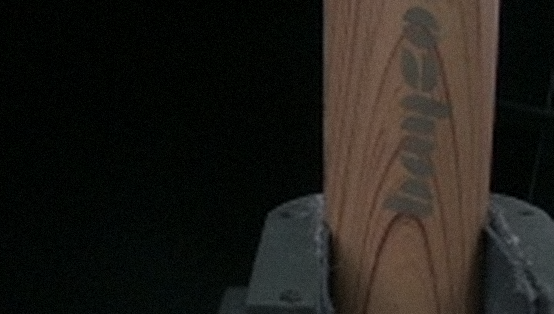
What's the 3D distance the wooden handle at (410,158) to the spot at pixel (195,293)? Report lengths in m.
About 1.4 meters.
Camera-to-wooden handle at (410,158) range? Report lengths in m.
About 0.1 meters.
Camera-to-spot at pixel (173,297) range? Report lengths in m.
About 1.4 meters.
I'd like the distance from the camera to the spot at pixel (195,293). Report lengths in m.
About 1.5 meters.
